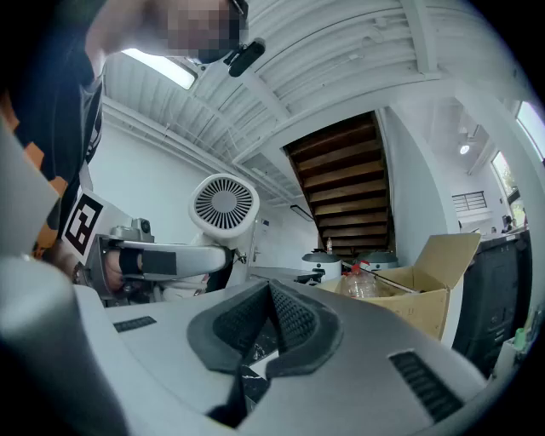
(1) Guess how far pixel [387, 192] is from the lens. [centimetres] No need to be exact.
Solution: I'd say 142 cm.
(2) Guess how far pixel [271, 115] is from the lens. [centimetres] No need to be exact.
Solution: I'd say 138 cm.
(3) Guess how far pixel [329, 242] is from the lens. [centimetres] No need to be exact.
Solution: I'd say 167 cm.
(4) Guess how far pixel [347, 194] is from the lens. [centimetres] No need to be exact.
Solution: I'd say 173 cm.
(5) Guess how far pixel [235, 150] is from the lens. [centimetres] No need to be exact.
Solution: I'd say 201 cm.
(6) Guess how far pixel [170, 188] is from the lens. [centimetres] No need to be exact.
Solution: I'd say 172 cm.
